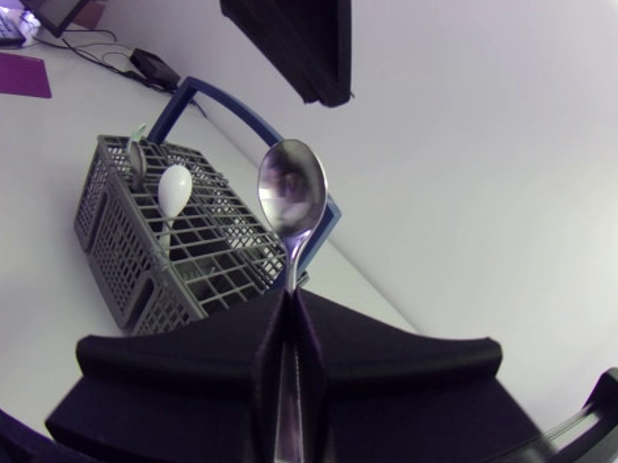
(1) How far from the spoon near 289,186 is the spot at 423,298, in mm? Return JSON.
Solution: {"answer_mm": 691}
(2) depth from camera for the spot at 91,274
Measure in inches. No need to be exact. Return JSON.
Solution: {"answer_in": 10}
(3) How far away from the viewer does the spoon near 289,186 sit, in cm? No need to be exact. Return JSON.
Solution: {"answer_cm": 11}
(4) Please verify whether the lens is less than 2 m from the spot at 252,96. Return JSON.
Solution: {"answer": true}
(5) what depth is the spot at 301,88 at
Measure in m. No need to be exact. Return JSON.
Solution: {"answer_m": 0.11}
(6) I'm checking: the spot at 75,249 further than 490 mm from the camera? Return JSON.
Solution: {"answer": false}
